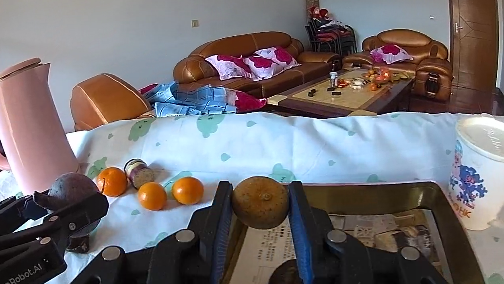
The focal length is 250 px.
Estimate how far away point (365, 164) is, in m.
0.277
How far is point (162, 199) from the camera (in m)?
0.274
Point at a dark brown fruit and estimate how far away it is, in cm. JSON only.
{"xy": [260, 200], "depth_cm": 10.5}
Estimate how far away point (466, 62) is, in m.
2.762
